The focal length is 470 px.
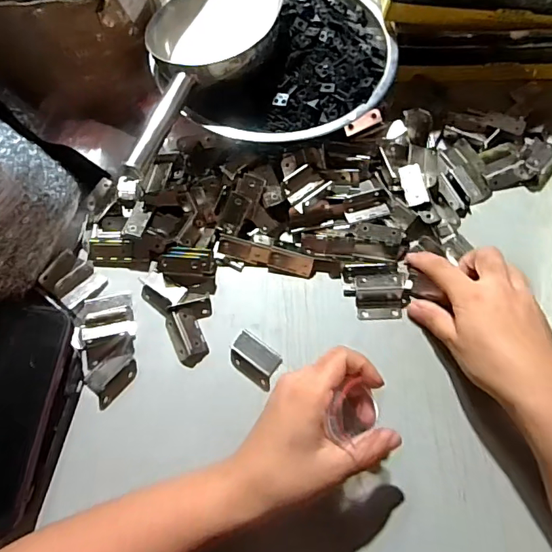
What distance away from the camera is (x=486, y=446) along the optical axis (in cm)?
39.9

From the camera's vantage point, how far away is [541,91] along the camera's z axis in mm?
519

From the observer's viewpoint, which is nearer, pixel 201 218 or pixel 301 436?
pixel 301 436

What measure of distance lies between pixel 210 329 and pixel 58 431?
0.142 metres

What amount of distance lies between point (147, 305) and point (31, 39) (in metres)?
0.266

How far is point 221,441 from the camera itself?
1.297 feet

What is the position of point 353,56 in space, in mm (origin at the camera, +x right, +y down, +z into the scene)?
(77, -221, 455)

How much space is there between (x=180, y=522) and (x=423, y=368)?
22.4 cm

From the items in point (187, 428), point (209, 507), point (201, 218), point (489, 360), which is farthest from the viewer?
point (201, 218)

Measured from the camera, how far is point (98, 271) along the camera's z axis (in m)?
0.442

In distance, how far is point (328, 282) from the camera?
444 millimetres

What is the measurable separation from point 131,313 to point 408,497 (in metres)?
0.265

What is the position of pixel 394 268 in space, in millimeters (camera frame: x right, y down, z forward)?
(108, -10, 447)

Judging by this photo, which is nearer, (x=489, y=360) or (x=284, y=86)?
(x=489, y=360)

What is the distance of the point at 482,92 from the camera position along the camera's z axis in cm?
53.5

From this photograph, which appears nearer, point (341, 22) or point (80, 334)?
point (80, 334)

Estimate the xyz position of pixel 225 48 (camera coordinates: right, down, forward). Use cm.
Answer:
(-5.4, -24.3, 47.5)

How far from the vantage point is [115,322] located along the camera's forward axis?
1.364 ft

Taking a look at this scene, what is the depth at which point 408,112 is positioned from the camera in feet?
1.550

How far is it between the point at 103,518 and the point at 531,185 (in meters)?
0.475

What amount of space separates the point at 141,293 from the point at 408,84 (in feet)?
1.221

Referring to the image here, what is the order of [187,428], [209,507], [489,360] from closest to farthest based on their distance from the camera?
[209,507] → [489,360] → [187,428]

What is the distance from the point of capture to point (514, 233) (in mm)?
470
